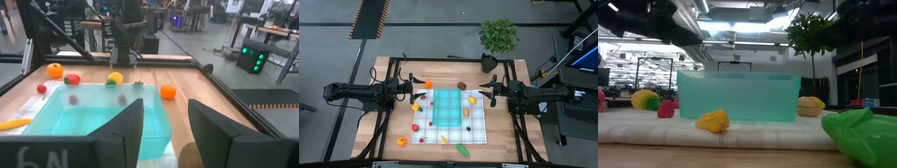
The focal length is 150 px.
how far is the container located at (166, 126) off the gripper centerline, left or right? A rough figure will do. Answer in a sentence.
Answer: With respect to the gripper tips, the lateral displacement of the container located at (166, 126) is 2 cm right.
how about the container located at (166, 126), up or down from the tool axis in the gripper cam? Answer in a sentence.
Answer: In this camera frame, the fingers aim at the container located at (166, 126) once they move down.
Along the gripper's pointing direction, would the container located at (166, 126) lie beyond a 9.8 cm advance?
Answer: yep
